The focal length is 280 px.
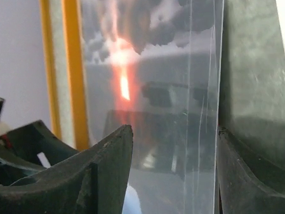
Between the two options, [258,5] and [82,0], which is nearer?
[258,5]

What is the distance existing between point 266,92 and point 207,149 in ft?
0.19

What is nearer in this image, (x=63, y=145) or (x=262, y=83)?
(x=262, y=83)

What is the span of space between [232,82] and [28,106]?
0.79m

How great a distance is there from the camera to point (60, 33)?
24.33 inches

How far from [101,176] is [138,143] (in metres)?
0.17

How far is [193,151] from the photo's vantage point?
182 millimetres

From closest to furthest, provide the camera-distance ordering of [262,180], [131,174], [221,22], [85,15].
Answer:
[262,180] < [221,22] < [131,174] < [85,15]

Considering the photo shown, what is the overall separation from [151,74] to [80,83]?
0.844 ft

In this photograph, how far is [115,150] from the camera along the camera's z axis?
0.367 ft

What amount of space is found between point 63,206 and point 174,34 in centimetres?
14.7

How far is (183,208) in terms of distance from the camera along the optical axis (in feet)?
0.66

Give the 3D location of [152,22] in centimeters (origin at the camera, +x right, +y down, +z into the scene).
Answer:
(0.8, -6.7, 21.5)

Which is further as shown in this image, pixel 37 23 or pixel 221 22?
pixel 37 23

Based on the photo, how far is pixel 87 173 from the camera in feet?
0.29

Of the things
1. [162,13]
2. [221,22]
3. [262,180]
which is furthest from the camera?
[162,13]

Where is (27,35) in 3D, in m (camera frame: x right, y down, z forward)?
(-0.316, -0.201, 0.815)

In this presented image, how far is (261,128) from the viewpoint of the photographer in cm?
12.7

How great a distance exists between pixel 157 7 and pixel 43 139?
0.30 metres

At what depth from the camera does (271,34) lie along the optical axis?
4.53 inches

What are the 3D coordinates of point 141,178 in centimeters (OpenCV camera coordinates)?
(0.0, 6.9, 27.3)

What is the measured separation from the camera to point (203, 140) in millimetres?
170

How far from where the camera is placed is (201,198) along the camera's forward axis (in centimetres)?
17.8
